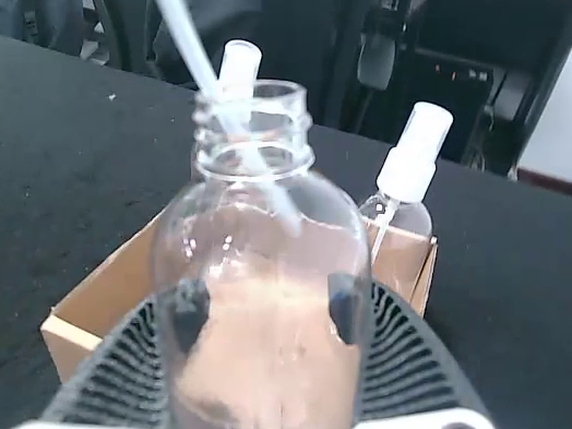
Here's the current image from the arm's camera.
[request] Is the spot at x=28, y=376 nearer the camera than the spot at x=421, y=50 is?
[reply] Yep
[request] what is the distance from camera to the spot at x=495, y=28 minus the distance to the spot at x=12, y=377
(in mm)
[reply] 931 millimetres
[request] is the spot at x=513, y=425 closer than 160 millimetres to the camera
[reply] Nope
[request] distance from the spot at x=126, y=296 to the spot at x=495, y=28? (in mm)
[reply] 1196 millimetres
[request] The spot at x=421, y=50 is how far from the spot at x=513, y=425? (in mm)
[reply] 1149 millimetres
[request] What's the depth of the spot at x=2, y=377 in this frame? (in mm)
[reply] 248 millimetres
